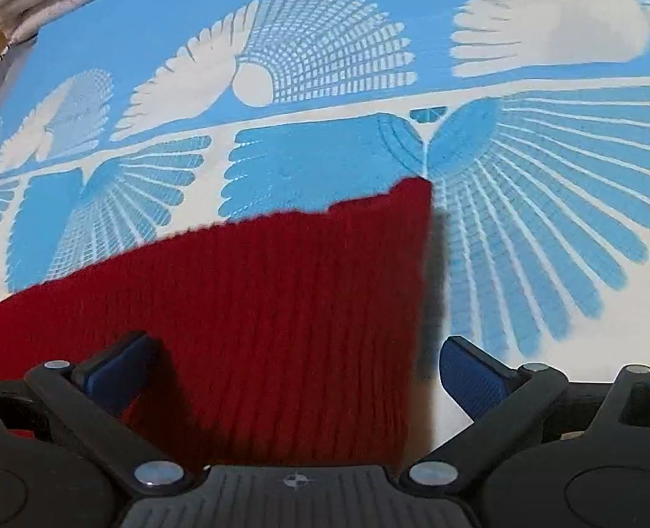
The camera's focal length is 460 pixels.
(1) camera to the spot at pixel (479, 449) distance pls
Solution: Approx. 6.6 centimeters.
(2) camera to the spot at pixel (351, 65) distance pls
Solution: Approx. 28.1 centimeters.
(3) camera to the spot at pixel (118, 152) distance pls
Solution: Approx. 36.1 centimeters.
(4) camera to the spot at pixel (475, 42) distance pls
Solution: Approx. 24.5 centimeters.
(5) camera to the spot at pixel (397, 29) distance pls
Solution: Approx. 27.8 centimeters.
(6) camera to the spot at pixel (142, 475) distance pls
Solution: Approx. 5.7 centimeters.
